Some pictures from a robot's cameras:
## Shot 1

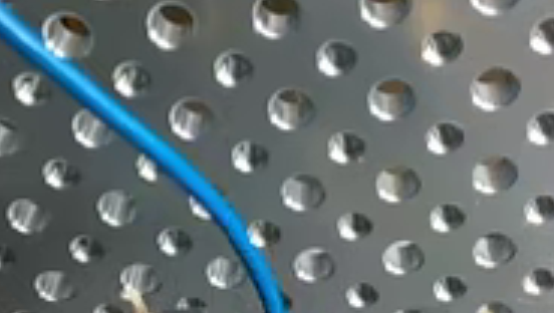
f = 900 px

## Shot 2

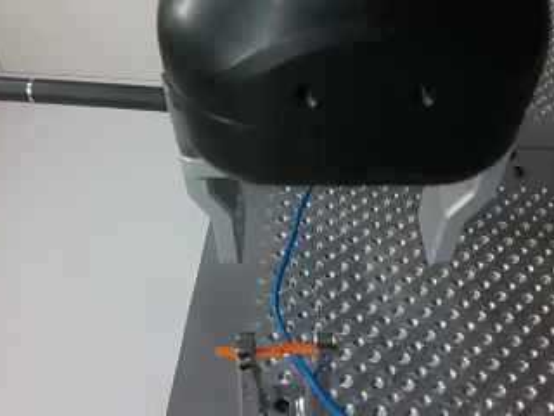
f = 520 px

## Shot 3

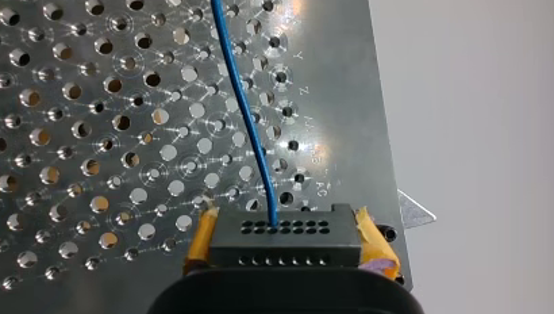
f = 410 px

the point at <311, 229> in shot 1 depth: 7.8 in
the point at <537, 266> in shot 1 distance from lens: 8.0 in
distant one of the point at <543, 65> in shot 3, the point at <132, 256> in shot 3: the point at <543, 65> in shot 3
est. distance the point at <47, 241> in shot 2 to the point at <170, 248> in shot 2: 4.2 in
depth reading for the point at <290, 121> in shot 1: 7.4 in
